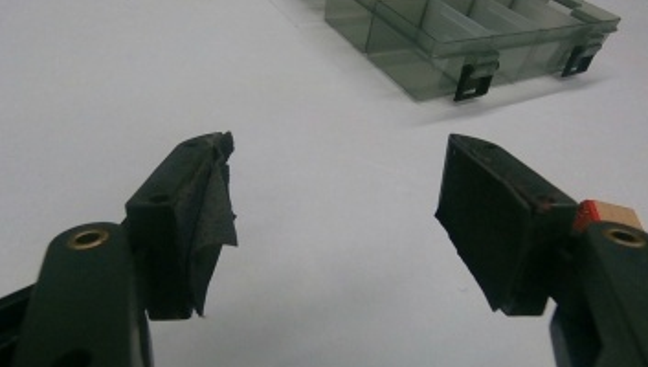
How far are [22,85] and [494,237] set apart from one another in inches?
9.57

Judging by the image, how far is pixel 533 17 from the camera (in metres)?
0.32

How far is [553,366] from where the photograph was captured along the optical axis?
0.482 ft

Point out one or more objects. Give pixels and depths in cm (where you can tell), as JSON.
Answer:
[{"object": "block", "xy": [612, 213]}, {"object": "box", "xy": [467, 28], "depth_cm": 26.6}]

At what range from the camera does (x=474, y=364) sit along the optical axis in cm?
14.2

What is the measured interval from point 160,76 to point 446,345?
8.28 inches

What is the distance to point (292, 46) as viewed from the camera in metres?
0.29

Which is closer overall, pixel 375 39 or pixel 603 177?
pixel 603 177

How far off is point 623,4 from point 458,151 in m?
0.58

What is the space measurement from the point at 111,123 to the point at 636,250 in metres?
0.21

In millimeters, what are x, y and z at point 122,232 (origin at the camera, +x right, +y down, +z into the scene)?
(-38, 9, 74)

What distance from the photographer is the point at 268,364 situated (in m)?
0.13

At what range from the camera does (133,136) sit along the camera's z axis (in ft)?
0.64

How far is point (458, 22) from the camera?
10.69 inches

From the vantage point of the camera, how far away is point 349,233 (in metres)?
0.17

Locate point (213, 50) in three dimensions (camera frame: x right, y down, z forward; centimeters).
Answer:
(-7.4, -9.0, 26.8)

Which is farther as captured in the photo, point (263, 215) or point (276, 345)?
point (263, 215)

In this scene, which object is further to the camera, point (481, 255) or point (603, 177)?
point (603, 177)
